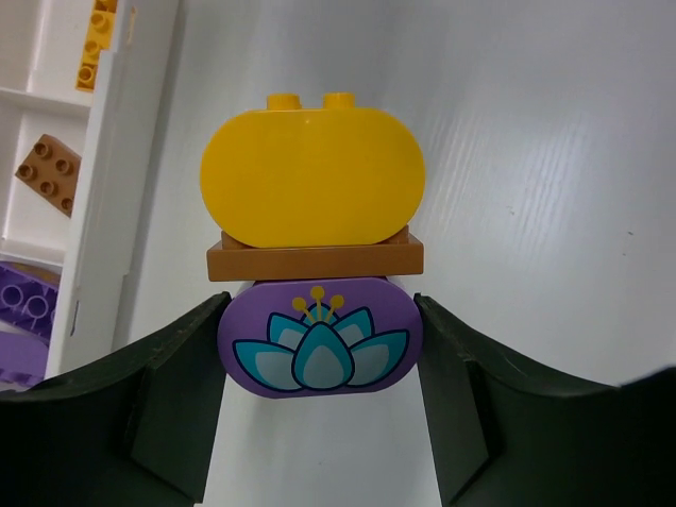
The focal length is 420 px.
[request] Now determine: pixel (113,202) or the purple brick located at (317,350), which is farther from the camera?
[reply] Pixel (113,202).
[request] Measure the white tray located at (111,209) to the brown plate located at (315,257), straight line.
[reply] 0.158 meters.
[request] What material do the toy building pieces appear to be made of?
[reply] Plastic
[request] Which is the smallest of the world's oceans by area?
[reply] The Arctic Ocean
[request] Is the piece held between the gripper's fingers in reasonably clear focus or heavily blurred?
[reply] Reasonably clear focus
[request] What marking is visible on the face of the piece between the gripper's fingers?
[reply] It bears a teal flower design with yellow stamens.
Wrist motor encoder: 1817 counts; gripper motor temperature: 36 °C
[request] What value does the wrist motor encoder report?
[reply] 1817 counts
